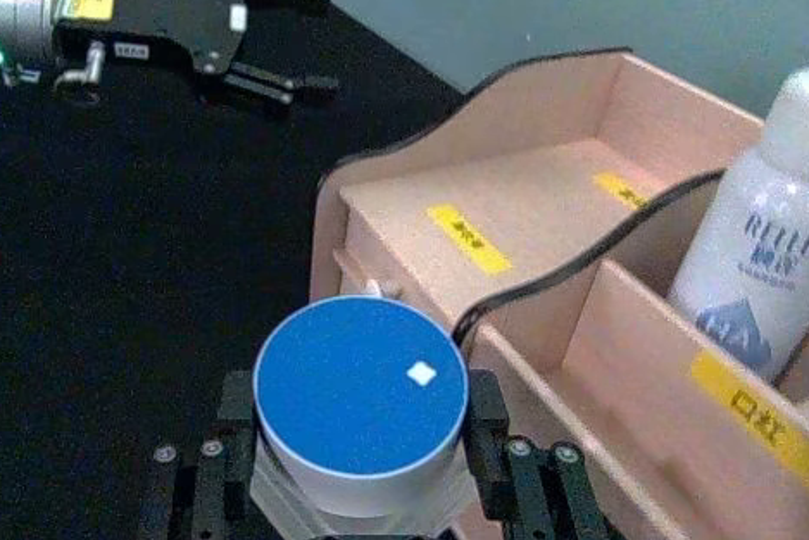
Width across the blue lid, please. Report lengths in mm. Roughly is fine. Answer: 47 mm.
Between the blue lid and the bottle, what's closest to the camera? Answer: The blue lid.
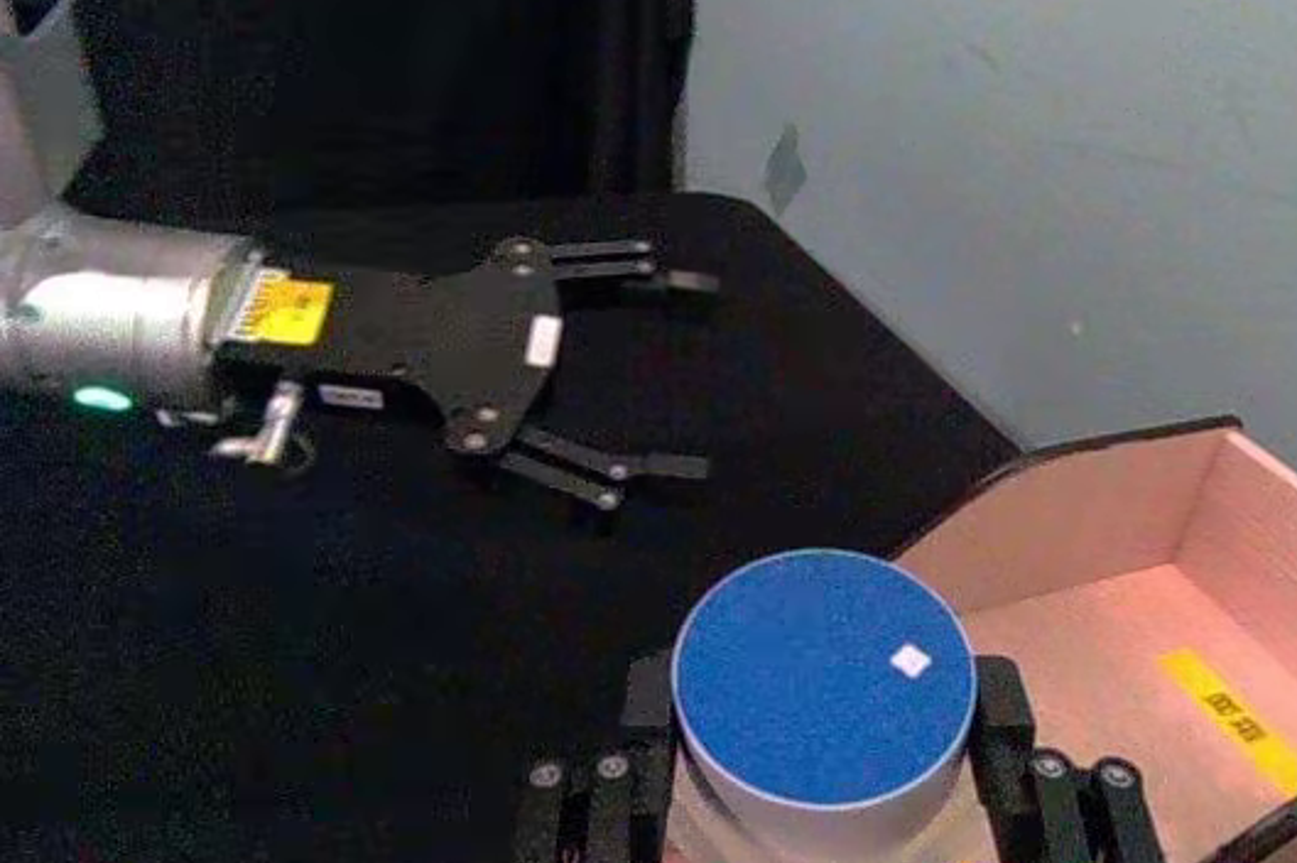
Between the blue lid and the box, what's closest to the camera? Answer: The blue lid.
